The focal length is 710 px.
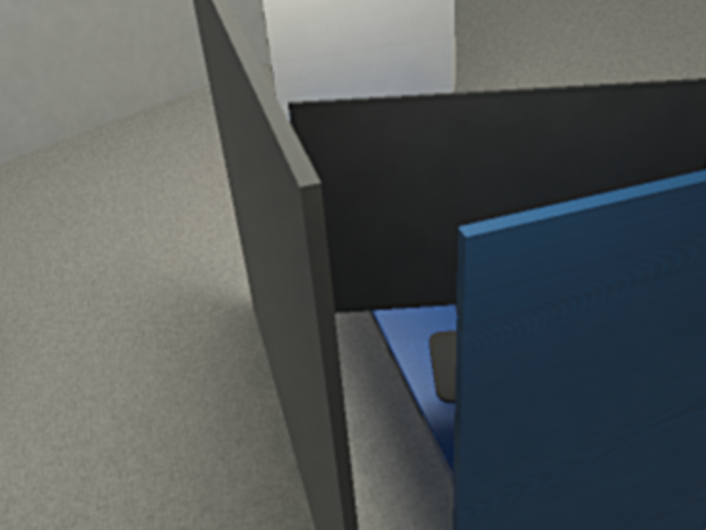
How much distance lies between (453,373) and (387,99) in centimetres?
51.3

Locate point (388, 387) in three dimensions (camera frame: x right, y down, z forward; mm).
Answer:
(105, 350, 2039)

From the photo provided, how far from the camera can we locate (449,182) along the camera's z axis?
1.010 m

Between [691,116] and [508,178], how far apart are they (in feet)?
0.876

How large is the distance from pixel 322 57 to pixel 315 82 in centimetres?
7.2

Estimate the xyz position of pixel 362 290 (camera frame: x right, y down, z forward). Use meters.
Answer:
(0.016, 0.041, 1.128)

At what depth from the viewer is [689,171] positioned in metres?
1.002

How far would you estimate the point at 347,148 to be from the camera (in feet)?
3.199

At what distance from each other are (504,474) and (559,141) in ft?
1.601

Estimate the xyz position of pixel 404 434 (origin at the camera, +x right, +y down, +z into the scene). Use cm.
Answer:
(13.8, 45.2, 190.1)

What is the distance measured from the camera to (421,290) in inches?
44.50

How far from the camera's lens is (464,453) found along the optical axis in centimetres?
97.3

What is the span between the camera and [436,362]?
1.240 m

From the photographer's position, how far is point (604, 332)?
0.914 metres

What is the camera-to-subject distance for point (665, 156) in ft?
3.236

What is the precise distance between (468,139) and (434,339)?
17.53 inches

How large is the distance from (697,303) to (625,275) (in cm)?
15.6

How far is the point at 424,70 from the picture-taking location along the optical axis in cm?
202.4
